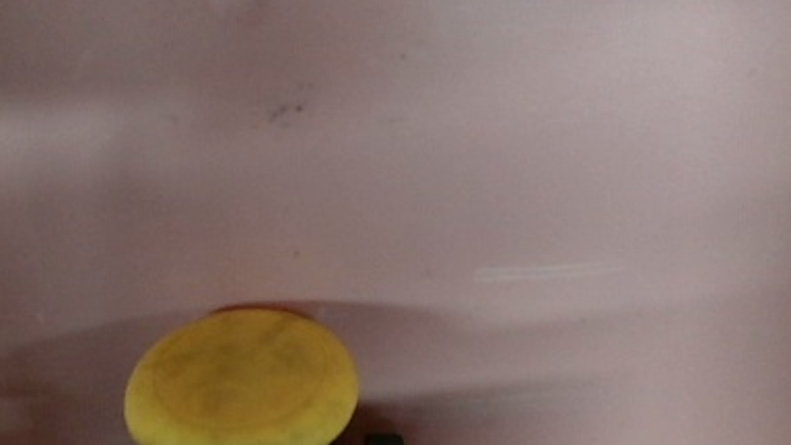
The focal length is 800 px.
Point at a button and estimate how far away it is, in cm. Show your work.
Pixel: (239, 398)
Edges: (125, 412), (357, 373)
Size in pixels = sqrt((357 - 125)^2 + (412 - 373)^2) = 235 px
Actual size: about 3.8 cm
Distance from the camera = focal length * actual size / size in pixels = 800 * 3.8 / 235 = 12.9 cm
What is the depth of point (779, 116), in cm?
13.7
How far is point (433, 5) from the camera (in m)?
0.129
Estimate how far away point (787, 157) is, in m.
0.140
